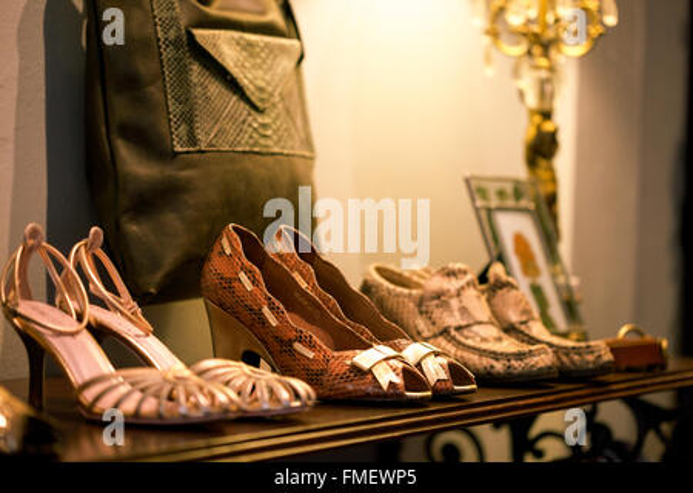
Prompt: Find the depth of the strappy high heel sandal @ [159, 356]. I need it in cm.
Response: 105.8

Prompt: Checking: how far is the framed picture @ [527, 247] from the strappy high heel sandal @ [159, 356] in cm?
Response: 58.1

Prompt: How much distance lies between point [119, 154] and the snakeskin pump @ [294, 327], point to point in cm?
Response: 25.2

Prompt: What is the Euclidean distance between point [387, 396] and point [271, 153] in cm?
Response: 33.8

Prompt: Tell me which of point [119, 154] and the framed picture sits nearer to the lens.
Response: point [119, 154]

